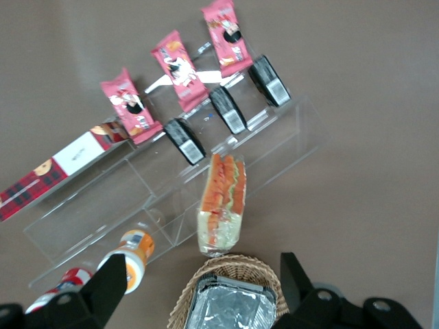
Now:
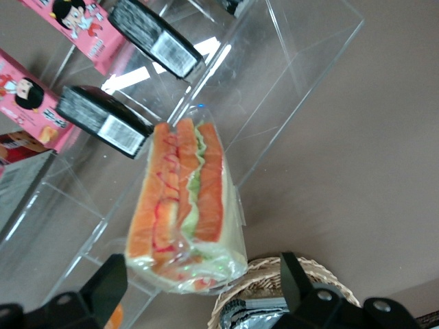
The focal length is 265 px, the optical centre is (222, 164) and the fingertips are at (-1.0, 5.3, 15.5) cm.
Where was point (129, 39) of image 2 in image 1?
[215, 106]
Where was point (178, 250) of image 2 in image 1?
[222, 214]
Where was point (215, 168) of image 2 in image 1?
[241, 186]
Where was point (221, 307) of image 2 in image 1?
[200, 275]
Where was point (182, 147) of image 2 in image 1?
[227, 171]
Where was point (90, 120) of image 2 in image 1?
[178, 138]
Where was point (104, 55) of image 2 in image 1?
[188, 98]
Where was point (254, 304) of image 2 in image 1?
[222, 280]
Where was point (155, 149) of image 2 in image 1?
[213, 167]
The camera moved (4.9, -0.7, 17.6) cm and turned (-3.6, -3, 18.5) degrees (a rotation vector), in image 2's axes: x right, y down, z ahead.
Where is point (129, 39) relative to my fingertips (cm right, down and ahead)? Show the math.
Match in image 1: (215, 106)
Lens distortion: small
Corrected for the turn = (215, 106) rotated by (3.6, 3, -18.5) degrees = (208, 92)
Shift in x = 208 - 129 = 79 px
Pixels from centre = 208 - 222 = -14 px
Depth = (focal length * move right - pixels from centre * move ahead) / shift = (265 * 4.9 - (-14) * 17.6) / 79 = (1298.5 - (-246.4)) / 79 = 1544.9 / 79 = 19.6 cm
Right of the camera ≈ -7.0 cm
Down from the camera ≈ -9.4 cm
Offset = (right, down, depth) - fingertips = (-7.0, -9.4, 19.6) - (-1.0, 5.3, 15.5) = (-6.0, -14.7, 4.1) cm
Is that point where the fingertips would close? no
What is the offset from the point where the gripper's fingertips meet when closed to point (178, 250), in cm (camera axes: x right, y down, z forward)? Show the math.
Match in image 1: (222, 214)
Lens distortion: small
Corrected for the turn = (222, 214) rotated by (3.6, 3, -18.5) degrees = (249, 193)
Shift in x = 249 - 178 = 71 px
Pixels from centre = 249 - 222 = 27 px
Depth = (focal length * move right - pixels from centre * move ahead) / shift = (265 * 4.9 - 27 * 17.6) / 71 = (1298.5 - 475.2) / 71 = 823.3 / 71 = 11.6 cm
Right of the camera = (x - centre x) * depth / focal length = (178 - 222) * 11.6 / 265 = -1.9 cm
Down from the camera = (y - centre y) * depth / focal length = (250 - 164) * 11.6 / 265 = 3.8 cm
Offset = (right, down, depth) - fingertips = (-1.9, 3.8, 11.6) - (-1.0, 5.3, 15.5) = (-0.9, -1.5, -3.9) cm
Is that point where the fingertips would close? no
